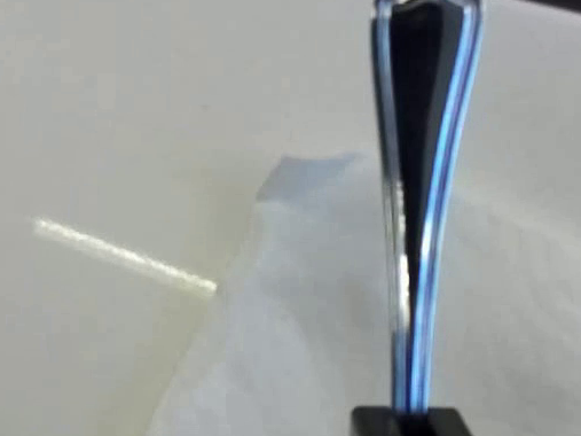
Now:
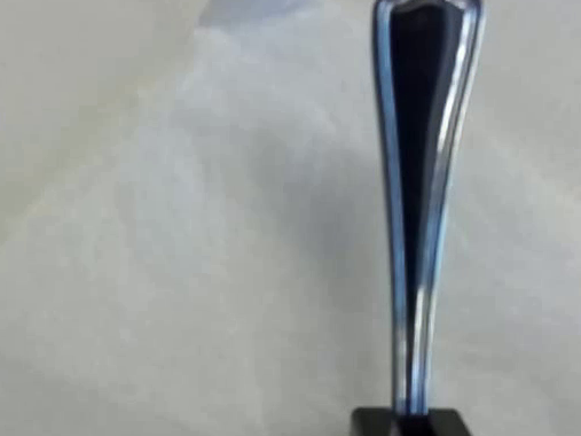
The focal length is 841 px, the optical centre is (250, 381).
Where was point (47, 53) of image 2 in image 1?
[131, 254]
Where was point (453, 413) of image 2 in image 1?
on the gripper
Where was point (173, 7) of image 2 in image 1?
[231, 189]
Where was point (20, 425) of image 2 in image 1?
out of view
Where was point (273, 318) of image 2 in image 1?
out of view
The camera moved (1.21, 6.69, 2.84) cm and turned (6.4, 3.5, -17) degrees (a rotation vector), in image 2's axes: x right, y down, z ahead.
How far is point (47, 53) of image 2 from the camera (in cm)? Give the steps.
In image 1: (131, 254)
Lens distortion: small
With the camera's turn undone = (131, 254) rotated by (-6.4, -3.5, 17) degrees = (109, 310)
Disparity in y = 310 - 53 = 257 px
Pixels from centre = 310 - 381 = -71 px
Depth = (focal length · move down - pixels from centre · move ahead) / disparity = (841 · 6.69 - (-71) · 2.84) / 257 = (5626.29 - (-201.64)) / 257 = 5827.93 / 257 = 22.7 cm
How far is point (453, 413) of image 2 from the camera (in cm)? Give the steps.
In image 1: it moves with the camera, so can't triangulate
Estimated depth ≈ 16.4 cm
